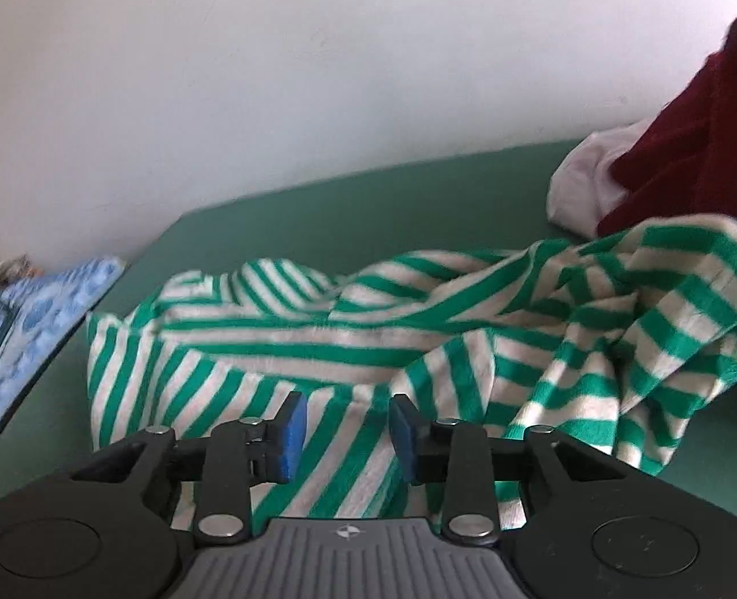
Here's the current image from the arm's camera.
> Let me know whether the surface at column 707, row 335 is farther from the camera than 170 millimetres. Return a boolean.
False
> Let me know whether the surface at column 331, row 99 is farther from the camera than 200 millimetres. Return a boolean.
True
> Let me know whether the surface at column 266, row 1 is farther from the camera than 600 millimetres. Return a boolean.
False
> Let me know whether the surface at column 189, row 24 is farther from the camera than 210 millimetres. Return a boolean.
True
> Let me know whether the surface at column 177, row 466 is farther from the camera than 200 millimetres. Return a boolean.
False
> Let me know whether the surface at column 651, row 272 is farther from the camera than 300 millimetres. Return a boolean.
False
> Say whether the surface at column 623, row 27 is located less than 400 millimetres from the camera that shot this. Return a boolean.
True
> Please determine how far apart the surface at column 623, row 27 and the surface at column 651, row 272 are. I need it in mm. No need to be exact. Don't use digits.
Two hundred sixty-two millimetres.
